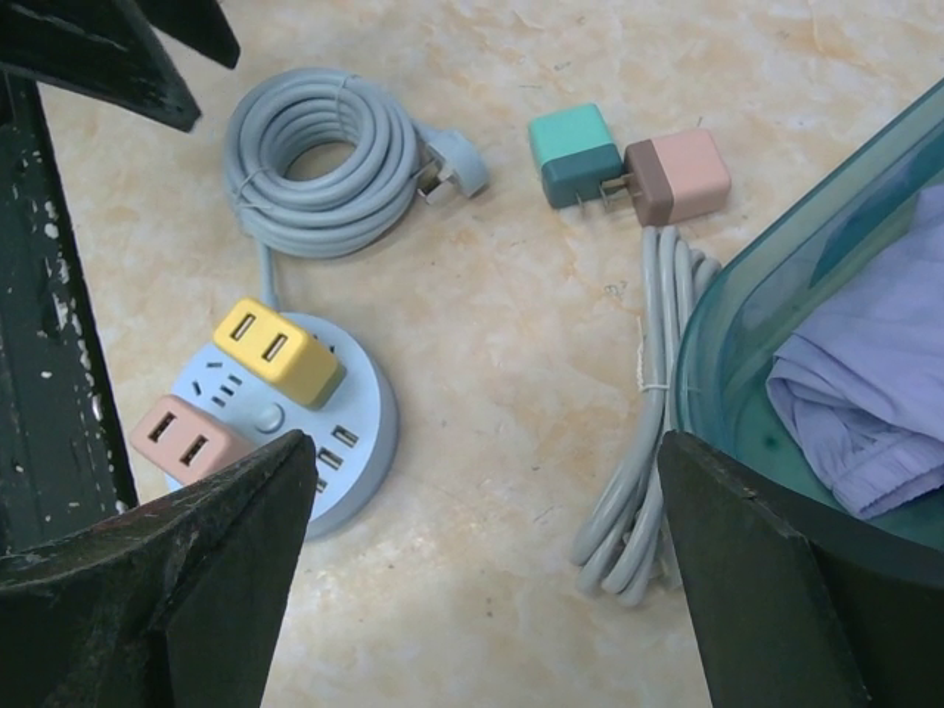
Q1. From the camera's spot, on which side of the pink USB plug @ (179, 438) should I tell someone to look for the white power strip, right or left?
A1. right

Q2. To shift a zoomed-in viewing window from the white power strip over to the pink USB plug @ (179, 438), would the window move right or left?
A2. left

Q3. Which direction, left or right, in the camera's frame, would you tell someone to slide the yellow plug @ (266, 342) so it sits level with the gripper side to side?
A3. right

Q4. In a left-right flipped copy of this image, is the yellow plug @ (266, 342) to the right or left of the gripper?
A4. right

